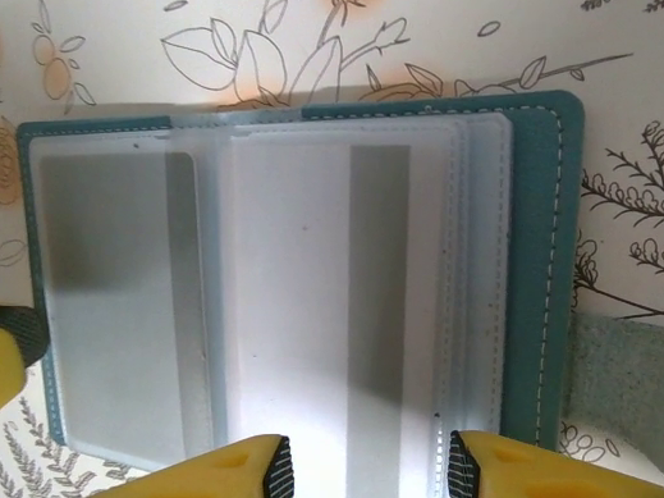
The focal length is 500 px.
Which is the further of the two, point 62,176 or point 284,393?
point 62,176

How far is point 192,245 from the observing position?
4.90 inches

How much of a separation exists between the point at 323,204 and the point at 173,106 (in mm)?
59

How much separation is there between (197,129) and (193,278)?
0.036 metres

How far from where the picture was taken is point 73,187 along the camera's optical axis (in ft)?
0.462

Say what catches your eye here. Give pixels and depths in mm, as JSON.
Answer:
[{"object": "credit cards", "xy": [380, 342], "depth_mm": 102}]

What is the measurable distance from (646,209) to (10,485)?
0.809 ft

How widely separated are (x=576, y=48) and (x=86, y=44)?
0.133 m

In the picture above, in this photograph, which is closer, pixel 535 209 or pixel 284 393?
pixel 535 209

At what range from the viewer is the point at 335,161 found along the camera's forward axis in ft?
0.333

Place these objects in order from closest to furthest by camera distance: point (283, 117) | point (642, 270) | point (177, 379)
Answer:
point (642, 270) < point (283, 117) < point (177, 379)

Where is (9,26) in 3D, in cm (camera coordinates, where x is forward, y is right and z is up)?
(16.6, -10.2, 7.0)

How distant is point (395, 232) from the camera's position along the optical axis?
97 mm

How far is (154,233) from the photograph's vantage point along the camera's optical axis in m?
0.130

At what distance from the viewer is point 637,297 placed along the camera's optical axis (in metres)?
0.088

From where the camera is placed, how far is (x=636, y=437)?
0.088 meters

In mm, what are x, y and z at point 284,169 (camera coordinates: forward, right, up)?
(108, -10, 17)

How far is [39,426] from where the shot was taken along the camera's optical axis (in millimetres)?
192
